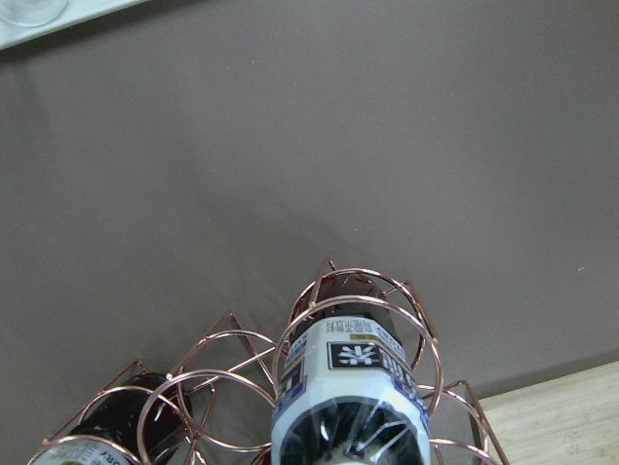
which one is more distant point <447, 390> or point <101, 447>
1: point <101, 447>
2: point <447, 390>
2
Depth of point <24, 419> from the viewer?
1: 87 centimetres
2: 135 centimetres
3: 36 centimetres
4: 56 centimetres
3
From the viewpoint of this shot, is point <542, 229> under 70 centimetres away?
1: Yes
2: No
1
Point <106, 107> — depth?
1: 53 centimetres
2: 33 centimetres
2
how far away is point <542, 229> from point <447, 390>
1: 26 centimetres
2: 15 centimetres
3: 43 centimetres
2
Need depth of point <594, 191> from the camera.
1: 36 centimetres
2: 52 centimetres
1
distance camera point <29, 71>
1: 33 centimetres
2: 51 centimetres
1
